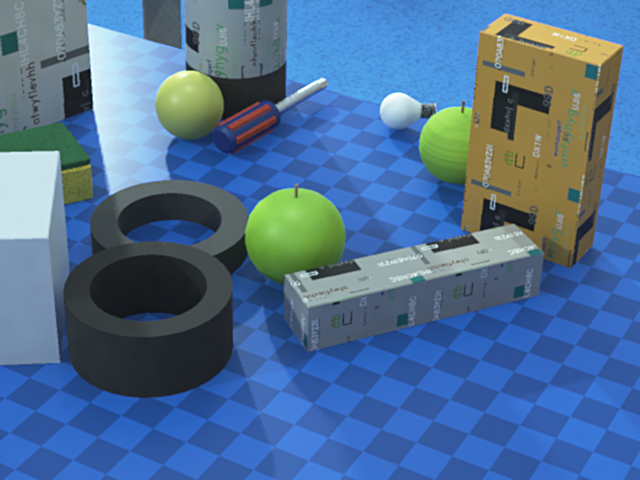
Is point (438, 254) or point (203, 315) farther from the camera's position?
point (438, 254)

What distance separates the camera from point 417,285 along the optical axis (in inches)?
37.25

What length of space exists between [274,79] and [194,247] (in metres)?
0.259

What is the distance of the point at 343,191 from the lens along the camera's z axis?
3.657ft

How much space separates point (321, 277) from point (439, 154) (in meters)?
0.199

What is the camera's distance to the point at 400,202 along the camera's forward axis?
1.103 m

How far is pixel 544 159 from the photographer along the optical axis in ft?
3.278

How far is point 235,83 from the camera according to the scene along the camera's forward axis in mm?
1191

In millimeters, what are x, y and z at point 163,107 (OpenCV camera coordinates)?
(-128, -108, 1150)

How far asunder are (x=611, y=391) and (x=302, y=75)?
222.0cm

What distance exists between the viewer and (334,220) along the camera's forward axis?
97.7cm

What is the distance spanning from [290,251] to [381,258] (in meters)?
0.063

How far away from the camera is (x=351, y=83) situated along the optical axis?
3044mm

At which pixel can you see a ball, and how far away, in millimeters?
(189, 105), 1142 millimeters

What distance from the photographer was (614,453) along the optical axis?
33.85 inches

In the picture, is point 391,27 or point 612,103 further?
point 391,27

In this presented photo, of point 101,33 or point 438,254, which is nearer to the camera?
point 438,254

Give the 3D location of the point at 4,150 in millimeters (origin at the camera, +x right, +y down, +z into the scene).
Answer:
(-242, -69, 1081)
